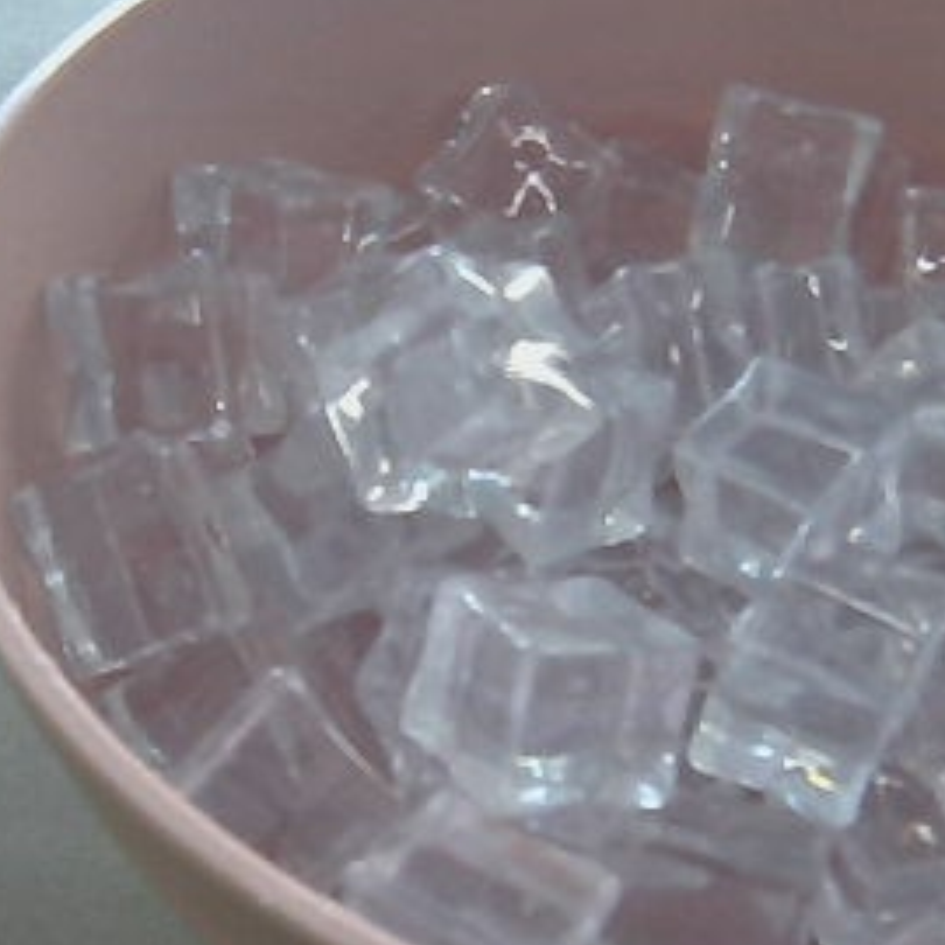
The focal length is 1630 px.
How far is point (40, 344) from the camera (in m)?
0.197
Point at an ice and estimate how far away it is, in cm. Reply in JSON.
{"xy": [488, 894], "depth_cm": 16.7}
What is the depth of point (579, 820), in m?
0.172
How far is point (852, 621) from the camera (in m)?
0.189
